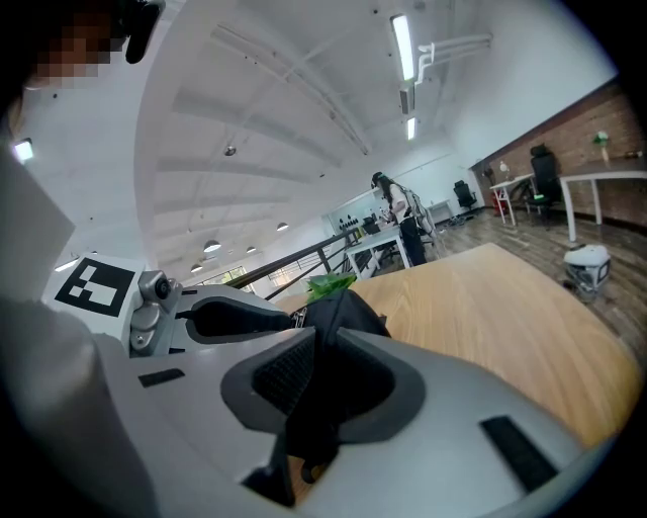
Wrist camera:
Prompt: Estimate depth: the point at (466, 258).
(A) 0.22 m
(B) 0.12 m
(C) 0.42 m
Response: C

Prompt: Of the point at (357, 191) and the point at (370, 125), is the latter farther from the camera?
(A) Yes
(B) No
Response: B

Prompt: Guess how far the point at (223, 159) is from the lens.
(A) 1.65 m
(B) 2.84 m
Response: B

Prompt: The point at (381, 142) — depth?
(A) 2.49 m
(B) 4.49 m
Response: B

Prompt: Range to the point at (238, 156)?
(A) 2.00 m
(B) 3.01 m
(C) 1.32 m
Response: B

